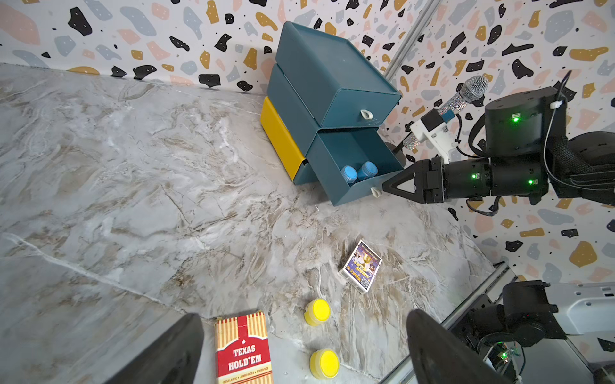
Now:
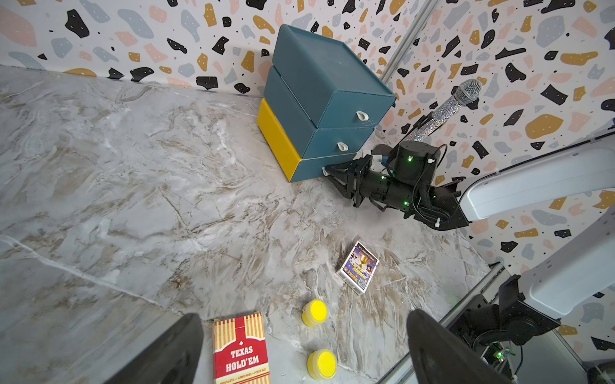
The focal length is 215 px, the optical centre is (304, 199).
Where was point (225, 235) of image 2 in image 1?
[228, 233]
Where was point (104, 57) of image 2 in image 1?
[107, 55]
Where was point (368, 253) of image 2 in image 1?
[371, 252]
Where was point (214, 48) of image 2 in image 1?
[217, 45]
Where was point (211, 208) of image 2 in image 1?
[214, 207]
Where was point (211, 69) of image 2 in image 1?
[214, 67]
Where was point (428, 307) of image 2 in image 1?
[432, 307]
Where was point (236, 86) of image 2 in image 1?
[239, 84]
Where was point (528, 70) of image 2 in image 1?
[536, 66]
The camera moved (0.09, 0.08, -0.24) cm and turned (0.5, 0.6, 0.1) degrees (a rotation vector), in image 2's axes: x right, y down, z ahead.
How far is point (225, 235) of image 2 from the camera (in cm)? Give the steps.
Same point in image 1: (228, 233)
Lens distortion: small
With the camera's turn undone = (228, 233) rotated by (-0.5, -0.6, -0.1) degrees = (225, 235)
Shift in x = 225 - 225 = 0 px, too small to triangulate
Depth by eye: about 37.4 cm
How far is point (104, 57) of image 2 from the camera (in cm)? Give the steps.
Same point in image 1: (107, 55)
Lens distortion: small, but non-square pixels can throw off triangulation
Depth by eye: about 44.6 cm
